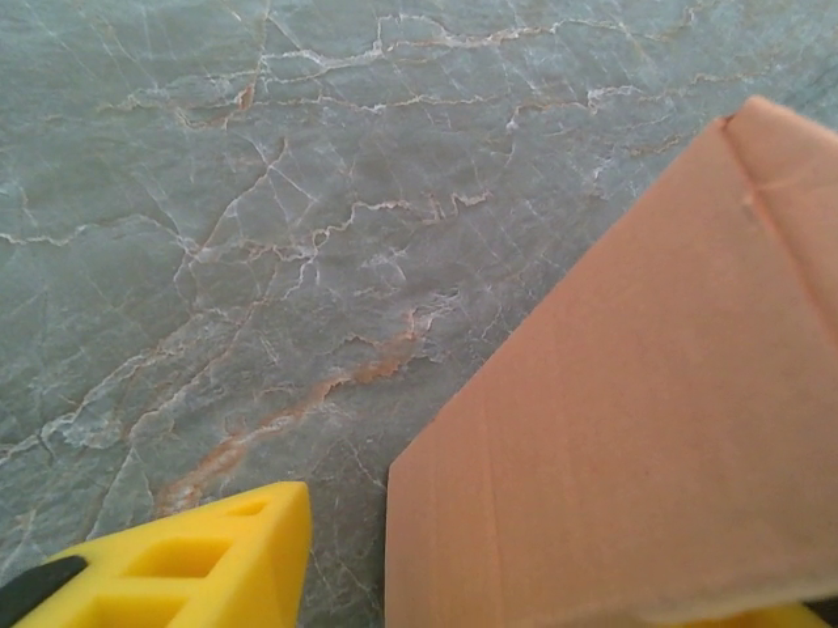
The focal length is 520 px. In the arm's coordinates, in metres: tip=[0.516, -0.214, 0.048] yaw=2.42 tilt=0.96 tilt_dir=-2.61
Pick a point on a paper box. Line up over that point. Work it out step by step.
Paper box: at (635, 461)
Going straight down, the gripper lands at: (419, 505)
Offset right in the picture ≈ 0.003 m
Offset up in the picture ≈ 0.000 m
Picture right, in the arm's axes = (cos(yaw), sin(yaw)) = (cos(2.42), sin(2.42)) = (-0.751, 0.661)
Picture up, in the arm's axes = (-sin(yaw), cos(yaw)) = (-0.661, -0.751)
Move = offset right × picture right + offset up × picture up = 0.003 × (-0.751, 0.661) + 0.000 × (-0.661, -0.751) = (-0.002, 0.002) m
Goal = tip + move = (0.516, -0.214) + (-0.002, 0.002) = (0.514, -0.212) m
Distance to move = √((-0.002)² + 0.002²) = 0.003 m
Lined up already (within 0.02 m)? 0.003 < 0.02, so yes
